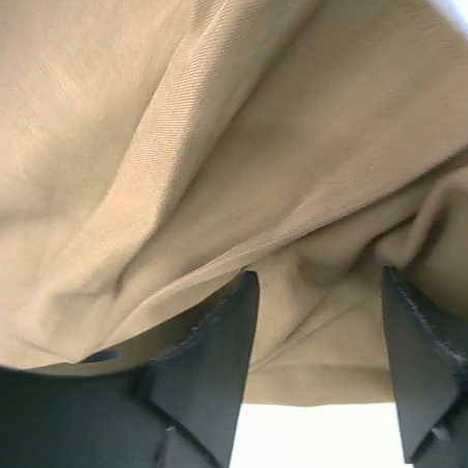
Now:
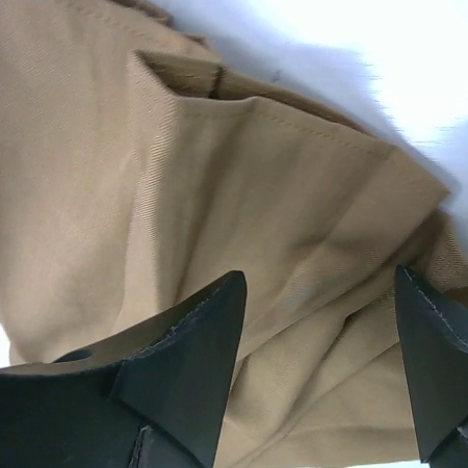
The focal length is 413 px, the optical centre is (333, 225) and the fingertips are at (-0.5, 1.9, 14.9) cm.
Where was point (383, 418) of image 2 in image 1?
[371, 357]
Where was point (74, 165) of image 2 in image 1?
[87, 6]
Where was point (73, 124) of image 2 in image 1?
out of view
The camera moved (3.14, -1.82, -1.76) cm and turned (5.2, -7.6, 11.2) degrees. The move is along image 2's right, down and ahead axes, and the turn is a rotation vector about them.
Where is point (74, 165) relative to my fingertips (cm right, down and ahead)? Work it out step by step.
Match in image 1: (87, 6)
Lens distortion: small
Corrected for the turn = (87, 6) rotated by (-5.2, 7.6, -11.2) degrees = (133, 106)
Shift in x = 133 - 74 = 59 px
Pixels from centre = 133 - 333 = -200 px
Depth = (focal length * move right - pixels from centre * move ahead) / shift = (413 * 3.14 - (-200) * (-1.76)) / 59 = (1296.82 - 352) / 59 = 944.82 / 59 = 16.0 cm
Right of the camera ~ -10.2 cm
Down from the camera ~ -2.4 cm
Offset = (right, down, depth) - fingertips = (-10.2, -2.4, 16.0) - (-0.5, 1.9, 14.9) = (-9.7, -4.3, 1.1) cm
Between the fingers? no
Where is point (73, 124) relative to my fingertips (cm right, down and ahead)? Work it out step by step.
Match in image 1: out of view, so can't triangulate
Depth ~ 15.0 cm
Right of the camera ~ -9.6 cm
Down from the camera ~ -3.7 cm
Offset = (right, down, depth) - fingertips = (-9.6, -3.7, 15.0) - (-0.5, 1.9, 14.9) = (-9.1, -5.6, 0.1) cm
Between the fingers? no
